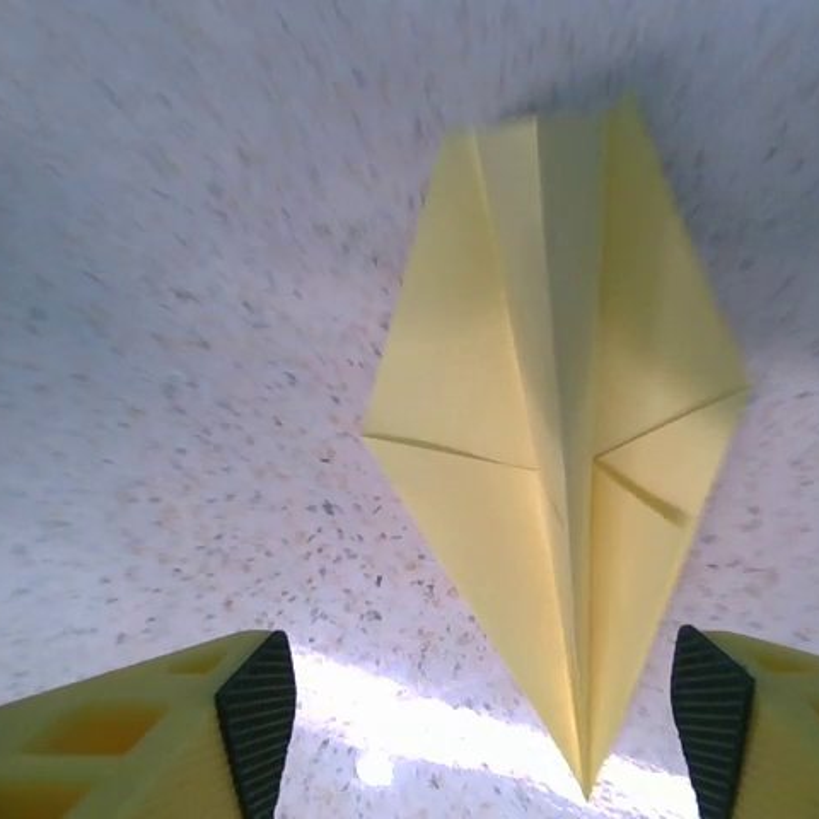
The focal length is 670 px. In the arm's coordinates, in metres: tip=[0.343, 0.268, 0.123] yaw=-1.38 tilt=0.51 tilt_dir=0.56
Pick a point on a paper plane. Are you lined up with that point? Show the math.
Paper plane: at (558, 463)
Where the gripper would land: (551, 544)
Error right in the image: about 0.003 m
Error up in the image: about 0.023 m
Image right, in the arm's axes = (cos(yaw), sin(yaw)) = (cos(-1.38), sin(-1.38)) = (0.190, -0.982)
Image up, in the arm's axes = (-sin(yaw), cos(yaw)) = (0.982, 0.190)
Move = error right * image right + error up * image up = 0.003 * (0.190, -0.982) + 0.023 * (0.982, 0.190) = (0.023, 0.001) m
Goal = tip + move = (0.343, 0.268) + (0.023, 0.001) = (0.366, 0.269) m
Distance to move = sqrt(0.023^2 + 0.001^2) = 0.023 m
Lined up (within 0.02 m)? 0.023 >= 0.02, so no
